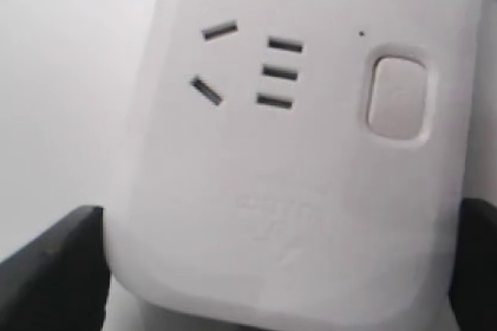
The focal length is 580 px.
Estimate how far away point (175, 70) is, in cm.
11.2
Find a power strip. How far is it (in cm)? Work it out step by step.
Pixel: (288, 193)
Opposite edges: (142, 67), (469, 105)
Size in the image = √((469 − 142)² + (105 − 67)²) = 329 px
True size ≈ 6.5 cm
Distance = focal length × true size / size in the image = 580 × 6.5 / 329 = 11.5 cm
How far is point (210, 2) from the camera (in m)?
0.12
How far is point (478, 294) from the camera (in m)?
0.10
